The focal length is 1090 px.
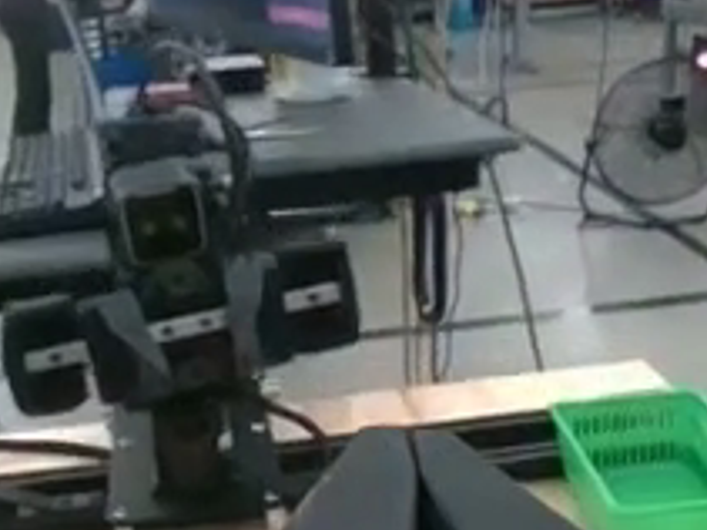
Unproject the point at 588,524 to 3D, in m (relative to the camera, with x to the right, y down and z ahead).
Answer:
(0.158, 0.176, 0.743)

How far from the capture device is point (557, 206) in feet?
14.441

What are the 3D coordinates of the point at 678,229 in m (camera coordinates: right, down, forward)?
(1.183, -0.128, 4.036)

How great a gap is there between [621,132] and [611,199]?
31.9cm

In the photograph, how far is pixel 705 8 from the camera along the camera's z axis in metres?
5.084

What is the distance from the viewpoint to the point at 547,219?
427.5 cm

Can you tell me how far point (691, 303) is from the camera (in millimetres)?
3402

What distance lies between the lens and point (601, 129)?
177.21 inches

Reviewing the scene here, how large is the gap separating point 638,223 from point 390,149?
3076 millimetres

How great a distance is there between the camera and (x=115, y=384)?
1.842 feet

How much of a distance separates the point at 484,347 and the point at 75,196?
203.7cm

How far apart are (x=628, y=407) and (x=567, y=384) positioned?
0.141m

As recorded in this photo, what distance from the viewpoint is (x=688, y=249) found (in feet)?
12.647

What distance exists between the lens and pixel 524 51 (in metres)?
5.658

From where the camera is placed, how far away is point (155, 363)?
0.550m

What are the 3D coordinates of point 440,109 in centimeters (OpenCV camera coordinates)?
(11.1, -20.1, 141.8)

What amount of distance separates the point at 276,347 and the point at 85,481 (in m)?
0.294

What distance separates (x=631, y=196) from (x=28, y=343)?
12.812 ft
